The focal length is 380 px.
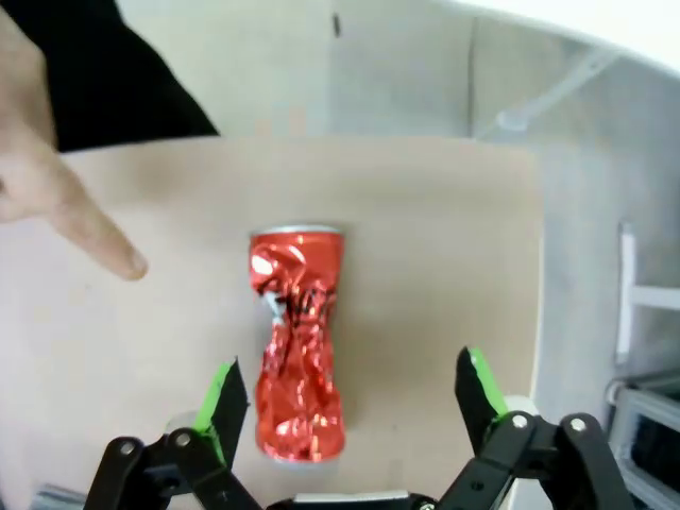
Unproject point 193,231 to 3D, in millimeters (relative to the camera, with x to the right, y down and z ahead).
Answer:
(-90, -21, 232)

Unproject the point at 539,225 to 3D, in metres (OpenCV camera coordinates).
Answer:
(0.135, -0.026, 0.235)

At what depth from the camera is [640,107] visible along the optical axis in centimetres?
111.6

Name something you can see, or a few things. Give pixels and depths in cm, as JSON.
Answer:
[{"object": "crushed red can", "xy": [299, 344], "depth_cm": 18.9}]

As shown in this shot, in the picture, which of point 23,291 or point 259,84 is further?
point 259,84

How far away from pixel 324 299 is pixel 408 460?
0.135 meters

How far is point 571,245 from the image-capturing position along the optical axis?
111.8cm

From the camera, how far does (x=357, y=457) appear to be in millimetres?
233

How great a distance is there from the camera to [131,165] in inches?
9.13

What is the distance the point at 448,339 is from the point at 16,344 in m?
0.327

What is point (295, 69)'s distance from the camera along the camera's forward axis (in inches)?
43.47

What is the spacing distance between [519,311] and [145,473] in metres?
0.228

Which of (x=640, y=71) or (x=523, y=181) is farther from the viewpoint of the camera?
(x=640, y=71)

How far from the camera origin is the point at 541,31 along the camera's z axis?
1.102m

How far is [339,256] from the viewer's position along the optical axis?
0.622 ft

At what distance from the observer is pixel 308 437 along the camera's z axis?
18.5cm

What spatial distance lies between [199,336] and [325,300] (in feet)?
0.322
